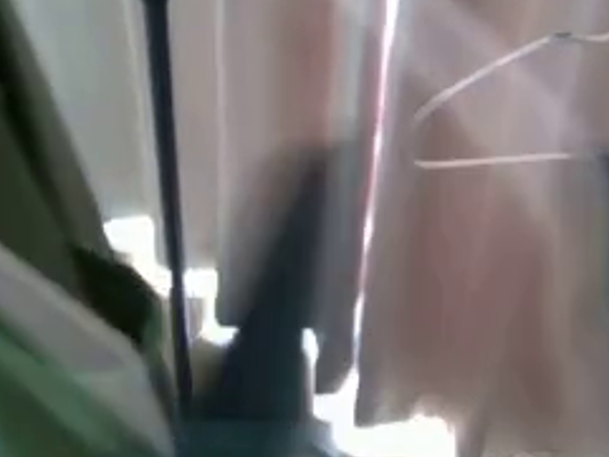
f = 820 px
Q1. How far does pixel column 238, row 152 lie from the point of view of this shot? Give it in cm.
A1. Approx. 101.1 centimeters

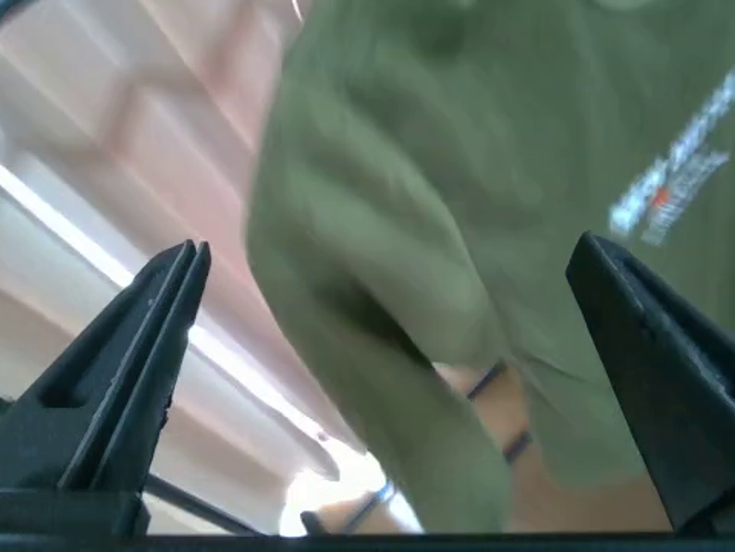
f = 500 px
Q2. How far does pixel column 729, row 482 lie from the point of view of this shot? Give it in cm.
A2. Approx. 10.1 centimeters

